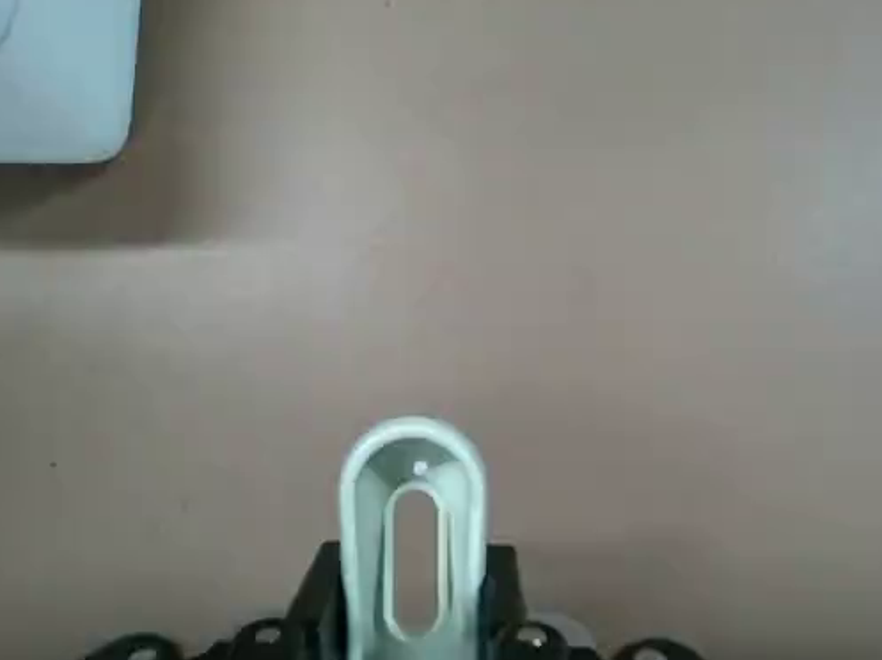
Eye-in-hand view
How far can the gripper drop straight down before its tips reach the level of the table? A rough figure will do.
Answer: 13 centimeters
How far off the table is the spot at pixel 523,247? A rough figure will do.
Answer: 0 centimeters
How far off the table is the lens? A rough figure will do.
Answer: 29 centimeters
